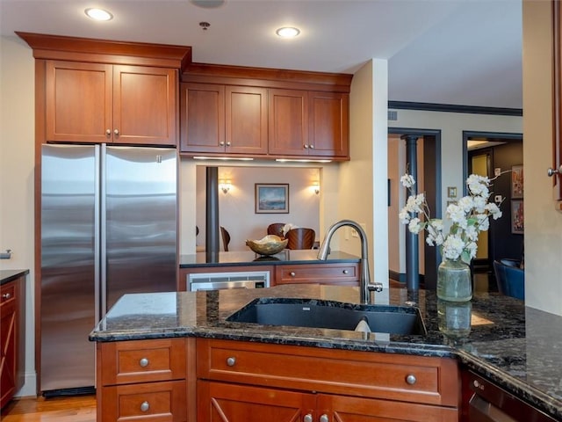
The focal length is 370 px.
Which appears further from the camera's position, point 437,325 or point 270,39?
point 270,39

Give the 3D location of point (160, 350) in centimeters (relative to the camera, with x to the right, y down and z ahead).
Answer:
(-43, 49, 132)

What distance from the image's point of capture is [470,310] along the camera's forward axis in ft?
4.99

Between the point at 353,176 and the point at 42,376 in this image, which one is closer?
the point at 42,376

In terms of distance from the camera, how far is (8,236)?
2.74 m

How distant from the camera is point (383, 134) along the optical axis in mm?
3094

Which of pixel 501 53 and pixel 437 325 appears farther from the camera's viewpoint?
pixel 501 53

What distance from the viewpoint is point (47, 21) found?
2428 millimetres

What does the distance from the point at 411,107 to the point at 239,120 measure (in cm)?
243

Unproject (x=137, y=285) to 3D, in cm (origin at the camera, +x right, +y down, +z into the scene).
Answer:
(-105, 54, 271)

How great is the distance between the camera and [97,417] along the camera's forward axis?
1.29 metres

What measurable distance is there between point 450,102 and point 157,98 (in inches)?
139

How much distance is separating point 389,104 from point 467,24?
6.33ft

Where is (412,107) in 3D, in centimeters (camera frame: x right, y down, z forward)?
(163, -128, 464)

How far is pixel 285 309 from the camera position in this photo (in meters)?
1.74

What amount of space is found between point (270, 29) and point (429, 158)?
3.14 metres

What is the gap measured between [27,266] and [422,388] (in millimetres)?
2823

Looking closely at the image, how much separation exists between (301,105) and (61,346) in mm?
2710

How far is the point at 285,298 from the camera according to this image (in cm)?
176

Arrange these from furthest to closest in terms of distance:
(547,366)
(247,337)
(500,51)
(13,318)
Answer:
(500,51) → (13,318) → (247,337) → (547,366)

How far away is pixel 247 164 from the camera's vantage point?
11.9 feet

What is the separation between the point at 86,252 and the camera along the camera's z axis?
2.64 meters

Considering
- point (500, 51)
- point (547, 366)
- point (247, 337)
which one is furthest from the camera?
point (500, 51)
